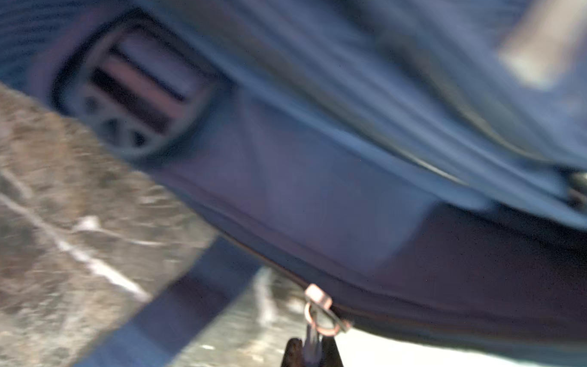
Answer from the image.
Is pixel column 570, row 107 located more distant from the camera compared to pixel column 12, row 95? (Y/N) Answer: N
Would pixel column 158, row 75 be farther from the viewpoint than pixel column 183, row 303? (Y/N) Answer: N
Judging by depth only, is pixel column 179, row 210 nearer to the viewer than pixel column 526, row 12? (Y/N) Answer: N
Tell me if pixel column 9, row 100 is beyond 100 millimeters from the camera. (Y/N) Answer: Y
